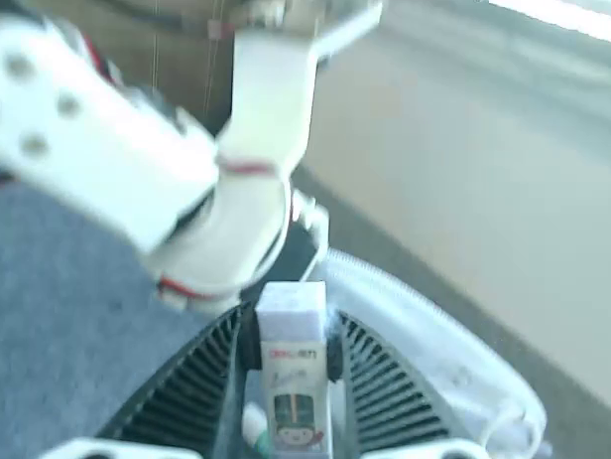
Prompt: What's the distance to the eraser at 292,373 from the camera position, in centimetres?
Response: 11.8 centimetres.

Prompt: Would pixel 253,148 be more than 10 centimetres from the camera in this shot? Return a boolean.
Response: True

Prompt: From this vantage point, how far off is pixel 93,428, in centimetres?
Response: 31.4 centimetres.

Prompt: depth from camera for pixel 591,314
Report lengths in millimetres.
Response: 439 millimetres.

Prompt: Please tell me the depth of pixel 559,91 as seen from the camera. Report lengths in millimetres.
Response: 403 millimetres.

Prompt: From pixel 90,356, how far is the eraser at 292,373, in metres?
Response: 0.301 metres.

